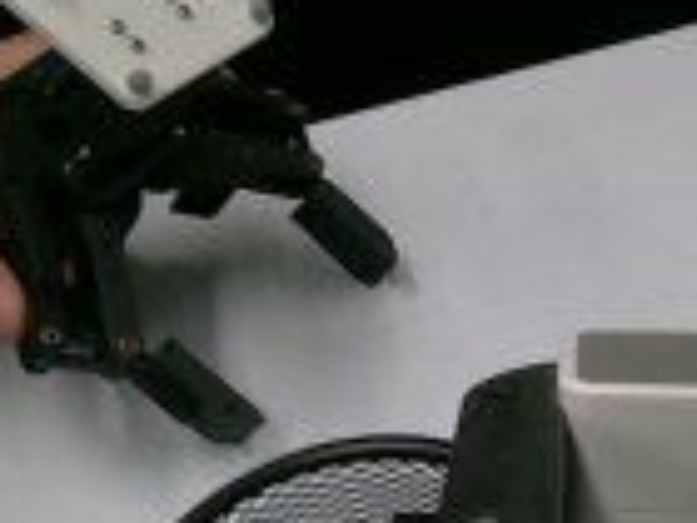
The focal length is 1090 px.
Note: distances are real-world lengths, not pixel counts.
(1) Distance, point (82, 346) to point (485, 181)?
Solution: 186 millimeters
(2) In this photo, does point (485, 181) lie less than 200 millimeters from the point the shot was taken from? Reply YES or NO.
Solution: NO
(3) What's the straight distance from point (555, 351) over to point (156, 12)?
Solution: 164 millimeters
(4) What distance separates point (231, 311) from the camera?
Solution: 427 millimeters
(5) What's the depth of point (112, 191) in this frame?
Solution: 364 millimeters
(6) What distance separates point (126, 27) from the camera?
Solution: 326 millimeters
